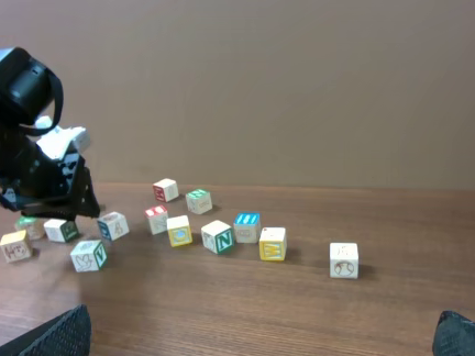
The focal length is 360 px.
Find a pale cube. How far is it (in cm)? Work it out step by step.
Position in the image: (343, 251)
Edge pixels: (344, 243), (344, 277)
Apparent size = 277 - 243 = 34 px
True size ≈ 3.8 cm
Distance = focal length × true size / apparent size = 360 × 3.8 / 34 = 40.2 cm
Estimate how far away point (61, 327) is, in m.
0.081
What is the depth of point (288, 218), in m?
0.544
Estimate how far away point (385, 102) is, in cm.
55.5
